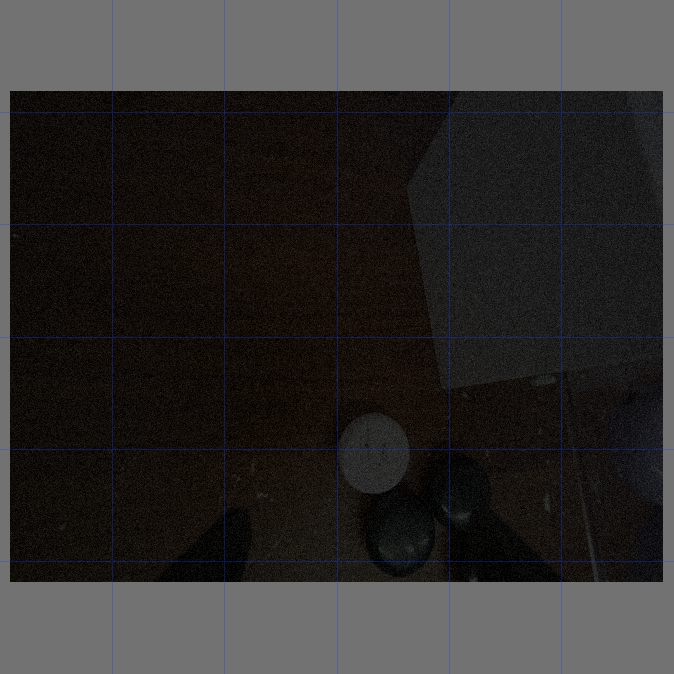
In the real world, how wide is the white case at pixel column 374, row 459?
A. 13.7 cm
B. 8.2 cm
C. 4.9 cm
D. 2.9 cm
C. 4.9 cm
